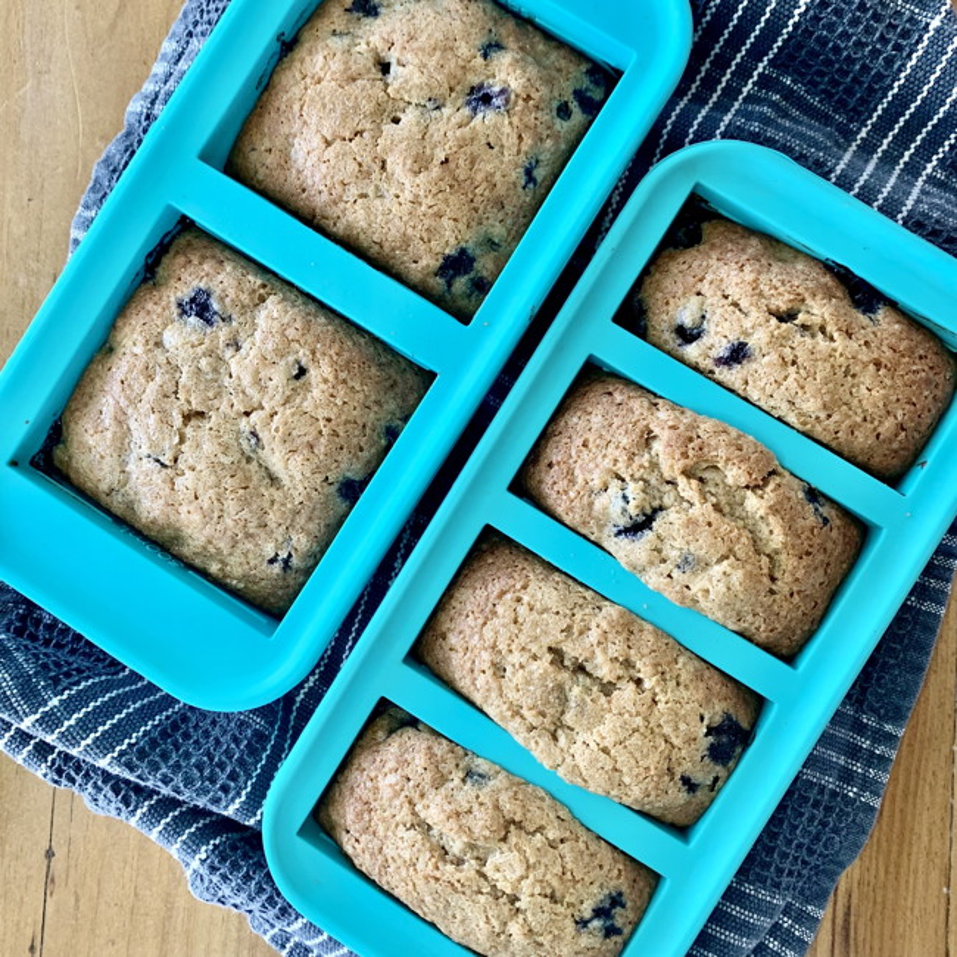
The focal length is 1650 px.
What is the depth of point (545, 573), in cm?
62.8
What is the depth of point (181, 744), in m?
0.685
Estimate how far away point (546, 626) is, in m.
0.617
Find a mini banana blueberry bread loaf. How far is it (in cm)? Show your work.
Pixel: (233, 418)
Edge pixels: (133, 298), (330, 539)
Apparent size = √((330 - 133)² + (539 - 298)²) = 311 px
Real size ≈ 12.0 cm
Distance = focal length · real size / apparent size = 1650 · 12.0 / 311 = 63.7 cm
